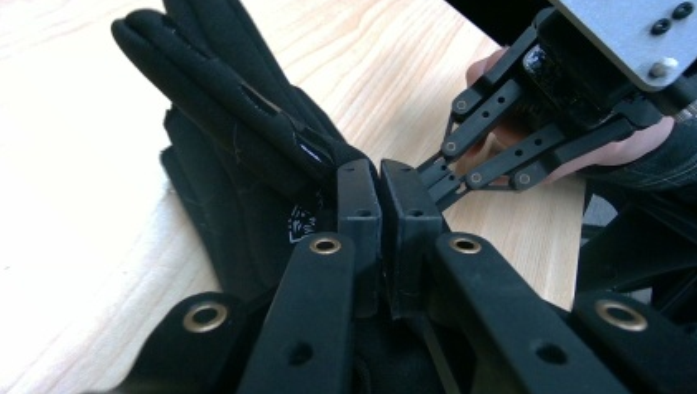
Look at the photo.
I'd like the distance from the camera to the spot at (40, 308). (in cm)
12.9
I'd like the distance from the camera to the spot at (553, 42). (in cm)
15.5
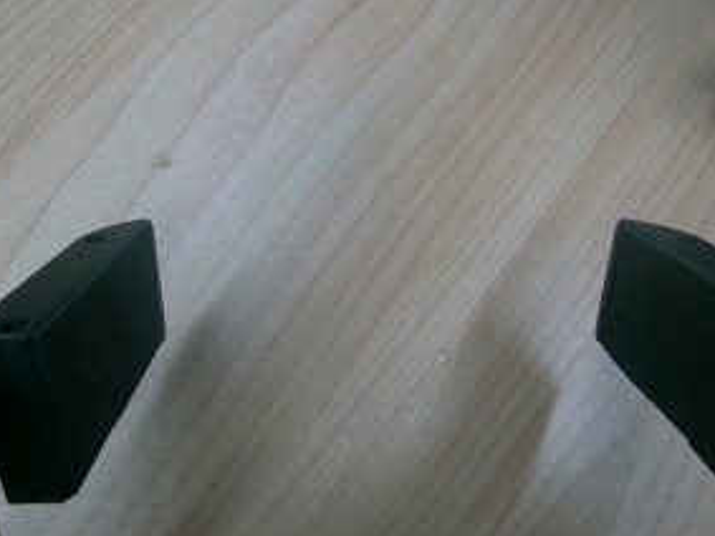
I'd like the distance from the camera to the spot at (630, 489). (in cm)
10.7
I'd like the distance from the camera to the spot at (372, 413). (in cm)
10.8
